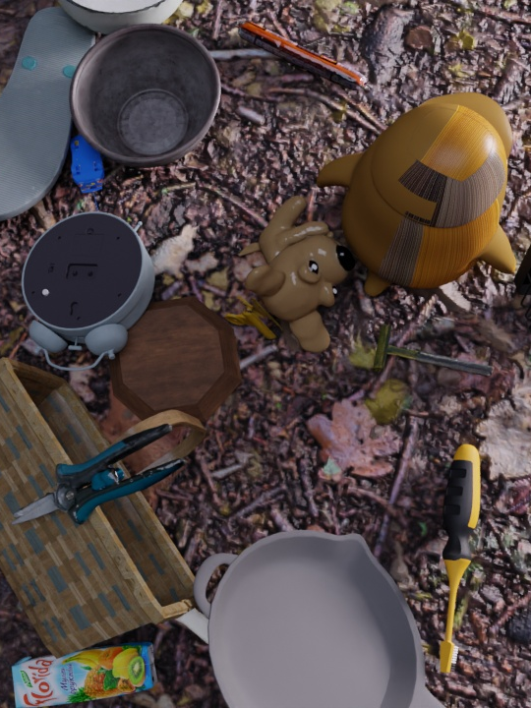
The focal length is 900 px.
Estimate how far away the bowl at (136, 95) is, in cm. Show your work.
Edges: (70, 95), (221, 95)
Actual span across the line of sight ≈ 14.8 cm
Span in pixels = 221 - 70 = 151 px
Distance = focal length * actual span / span in pixels = 900 * 14.8 / 151 = 88.2 cm
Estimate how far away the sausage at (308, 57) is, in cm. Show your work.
Edges: (238, 28), (363, 86)
Actual span across the line of sight ≈ 13.8 cm
Span in pixels = sqrt((363 - 238)^2 + (86 - 28)^2) = 138 px
Distance = focal length * actual span / span in pixels = 900 * 13.8 / 138 = 90.0 cm
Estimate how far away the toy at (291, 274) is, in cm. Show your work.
Edges: (240, 252), (329, 345)
Actual span across the line of sight ≈ 11.9 cm
Span in pixels = sqrt((329 - 240)^2 + (345 - 252)^2) = 129 px
Distance = focal length * actual span / span in pixels = 900 * 11.9 / 129 = 83.0 cm
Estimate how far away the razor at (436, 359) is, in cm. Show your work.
Edges: (373, 357), (490, 367)
Actual span across the line of sight ≈ 10.8 cm
Span in pixels = sqrt((490 - 373)^2 + (367 - 357)^2) = 117 px
Distance = focal length * actual span / span in pixels = 900 * 10.8 / 117 = 83.1 cm
